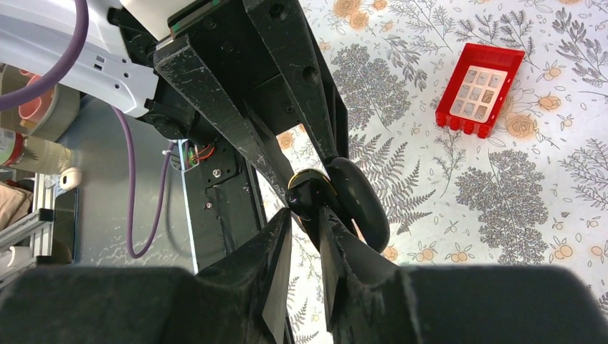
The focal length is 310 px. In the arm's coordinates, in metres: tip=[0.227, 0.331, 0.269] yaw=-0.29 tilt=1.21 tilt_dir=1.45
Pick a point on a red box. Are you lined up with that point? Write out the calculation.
Red box: pixel (488, 64)
Spot straight below the gripper: (305, 213)
Gap right in the image ~ 0.136 m
Gap up in the image ~ 0.216 m
Image right, in the arm's axes = (cos(yaw), sin(yaw)) = (cos(-0.29), sin(-0.29)) = (0.958, -0.286)
Image up, in the arm's axes = (-sin(yaw), cos(yaw)) = (0.286, 0.958)
Move = gap right * image right + gap up * image up = 0.136 * (0.958, -0.286) + 0.216 * (0.286, 0.958) = (0.192, 0.168) m
Target = tip + move = (0.227, 0.331) + (0.192, 0.168) = (0.419, 0.499) m
Length of the move = sqrt(0.192**2 + 0.168**2) = 0.255 m
Lined up (within 0.02 m)? 0.255 >= 0.02, so no
